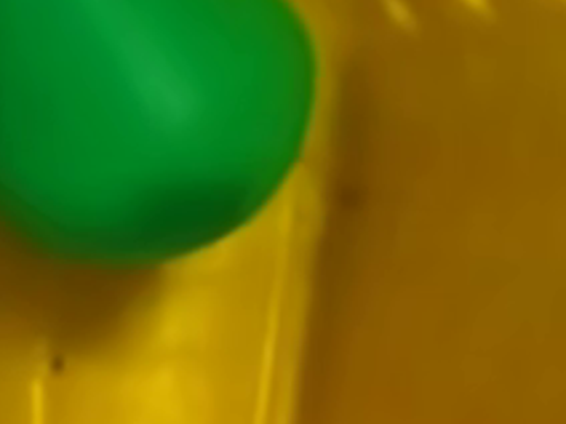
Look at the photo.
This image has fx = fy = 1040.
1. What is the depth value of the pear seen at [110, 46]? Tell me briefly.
The camera is 16.3cm from the pear seen at [110, 46].
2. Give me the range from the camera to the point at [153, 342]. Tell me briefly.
Its depth is about 22.5cm.
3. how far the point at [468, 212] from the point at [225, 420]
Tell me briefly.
roughly 7.4cm
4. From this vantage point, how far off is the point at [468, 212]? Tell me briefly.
I'd say 20.8cm.
